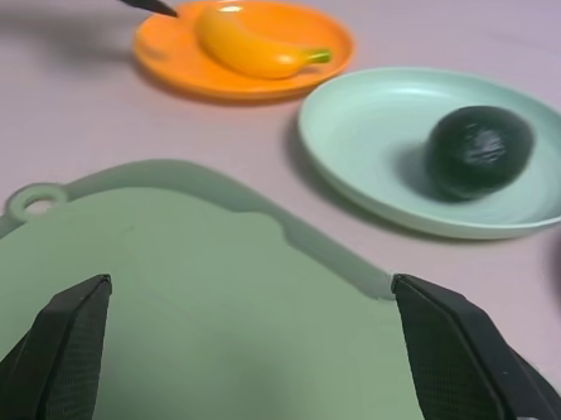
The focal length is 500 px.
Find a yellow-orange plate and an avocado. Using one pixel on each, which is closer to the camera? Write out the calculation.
Yellow-orange plate: at (168, 49), depth ~ 46.5 cm
Avocado: at (482, 144), depth ~ 27.9 cm
Depths: 27.9 < 46.5
Closer to the camera: avocado
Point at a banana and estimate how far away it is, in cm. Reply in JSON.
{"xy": [251, 54], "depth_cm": 41.9}
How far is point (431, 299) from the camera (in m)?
0.108
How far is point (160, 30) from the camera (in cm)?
48.2
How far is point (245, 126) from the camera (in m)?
0.378
